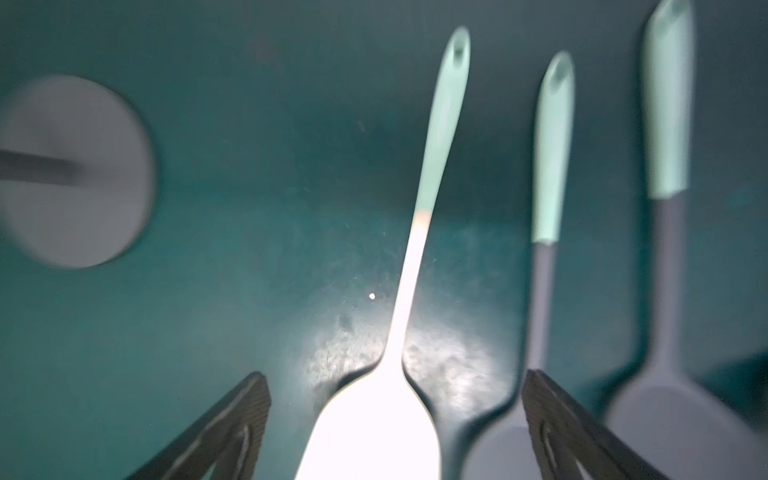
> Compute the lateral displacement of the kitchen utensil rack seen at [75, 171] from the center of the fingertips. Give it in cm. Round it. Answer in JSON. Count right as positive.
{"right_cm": -26}
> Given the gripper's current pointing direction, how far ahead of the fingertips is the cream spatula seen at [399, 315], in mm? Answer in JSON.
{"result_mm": 93}
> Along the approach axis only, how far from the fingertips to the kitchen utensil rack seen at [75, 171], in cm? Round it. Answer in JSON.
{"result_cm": 15}
